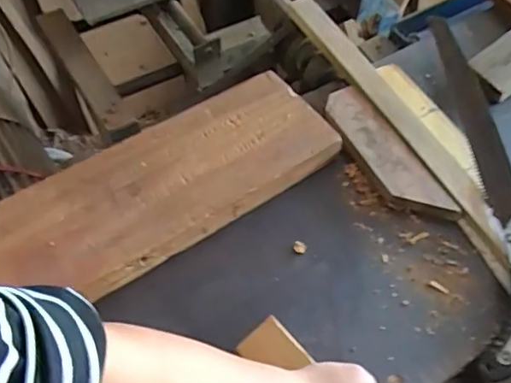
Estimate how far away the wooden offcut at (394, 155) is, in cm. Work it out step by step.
Opposite edges: (341, 88), (448, 219)
Real size ≈ 20.9 cm
Apparent size = √((448 - 341)² + (219 - 88)²) = 169 px
Focal length ≈ 540 px
Depth = focal length × real size / apparent size = 540 × 20.9 / 169 = 66.8 cm
